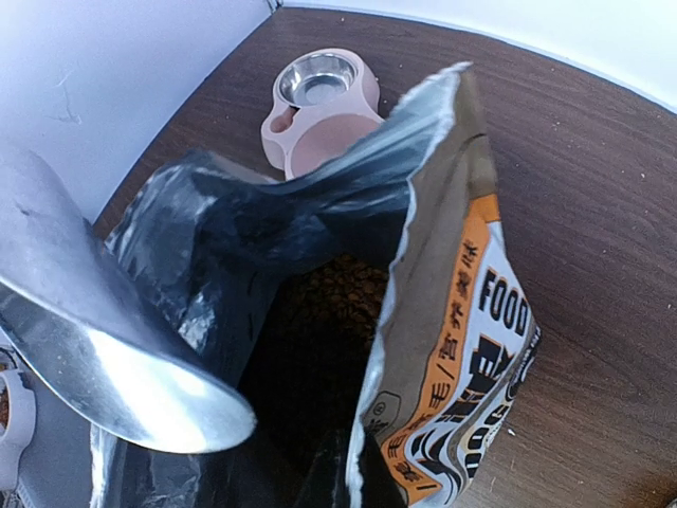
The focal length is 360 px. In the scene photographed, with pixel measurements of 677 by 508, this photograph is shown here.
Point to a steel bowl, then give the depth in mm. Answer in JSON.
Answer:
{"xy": [318, 79], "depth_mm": 514}

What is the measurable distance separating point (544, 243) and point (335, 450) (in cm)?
36.2

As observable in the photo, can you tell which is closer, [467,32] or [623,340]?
[623,340]

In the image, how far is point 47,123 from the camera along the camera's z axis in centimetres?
45.2

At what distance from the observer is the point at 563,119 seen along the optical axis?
1.332ft

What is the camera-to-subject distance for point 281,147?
43.8cm

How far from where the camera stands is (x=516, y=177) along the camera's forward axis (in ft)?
1.293

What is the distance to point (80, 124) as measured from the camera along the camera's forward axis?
0.509 meters

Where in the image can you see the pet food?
[341,296]

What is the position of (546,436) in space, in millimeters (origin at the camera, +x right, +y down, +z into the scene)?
(200, 183, 284)

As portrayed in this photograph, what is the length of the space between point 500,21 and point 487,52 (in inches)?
2.96

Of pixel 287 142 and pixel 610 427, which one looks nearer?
pixel 610 427

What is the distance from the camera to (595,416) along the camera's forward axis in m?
0.275

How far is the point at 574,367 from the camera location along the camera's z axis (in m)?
0.300

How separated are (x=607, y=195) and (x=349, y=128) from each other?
33.9cm

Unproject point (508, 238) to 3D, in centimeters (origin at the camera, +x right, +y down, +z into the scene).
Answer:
(18.2, -1.4, 37.1)

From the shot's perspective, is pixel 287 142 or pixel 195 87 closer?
pixel 287 142

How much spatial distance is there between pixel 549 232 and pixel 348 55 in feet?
1.208

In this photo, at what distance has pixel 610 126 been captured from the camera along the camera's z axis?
1.257 ft
